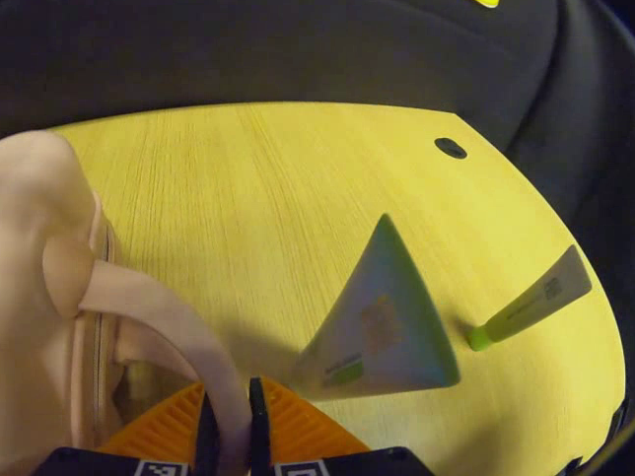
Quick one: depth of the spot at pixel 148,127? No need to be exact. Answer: ~36 cm.
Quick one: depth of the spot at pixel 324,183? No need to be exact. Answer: ~35 cm.
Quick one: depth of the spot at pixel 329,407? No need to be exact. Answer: ~19 cm.
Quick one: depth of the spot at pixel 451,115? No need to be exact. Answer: ~55 cm.
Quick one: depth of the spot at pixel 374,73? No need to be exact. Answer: ~41 cm.
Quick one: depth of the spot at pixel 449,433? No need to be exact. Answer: ~19 cm.
